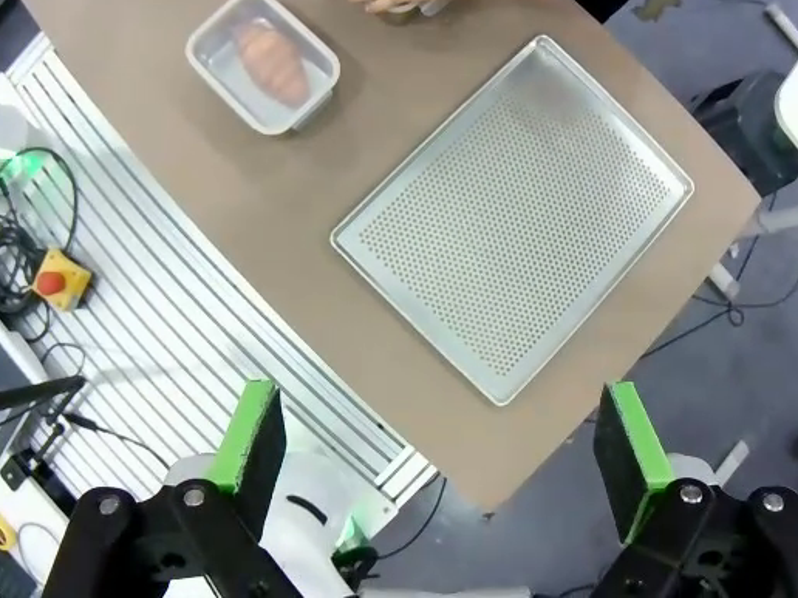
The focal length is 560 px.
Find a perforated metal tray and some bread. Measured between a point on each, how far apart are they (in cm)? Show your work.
Perforated metal tray: pixel (495, 238), depth: about 70.5 cm
Bread: pixel (269, 56), depth: about 68.1 cm
Offset across the image: about 37.6 cm
Depth offset = 70.5 - 68.1 = 2.4 cm
Distance = sqrt(offset across the image^2 + depth offset^2) = sqrt(37.6^2 + 2.4^2) = 37.7 cm
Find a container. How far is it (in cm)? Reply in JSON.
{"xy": [211, 48], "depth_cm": 68.2}
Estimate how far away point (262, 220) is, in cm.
68.8
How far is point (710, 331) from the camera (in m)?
1.619
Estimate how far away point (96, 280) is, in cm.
79.5
